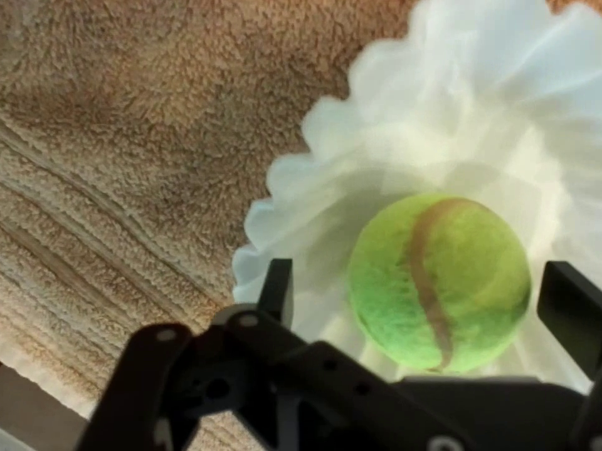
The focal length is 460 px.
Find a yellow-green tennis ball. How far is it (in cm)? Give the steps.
Pixel: (441, 281)
Edge pixels: (353, 250), (523, 316)
Size in pixels = √((523 − 353)² + (316 − 250)²) = 182 px
Real size ≈ 6.0 cm
Depth = focal length × real size / size in pixels = 460 × 6.0 / 182 = 15.2 cm
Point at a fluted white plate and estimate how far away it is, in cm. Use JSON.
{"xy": [488, 69], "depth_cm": 13.8}
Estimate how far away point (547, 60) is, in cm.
12.5
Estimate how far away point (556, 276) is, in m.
0.148
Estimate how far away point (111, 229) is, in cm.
20.0
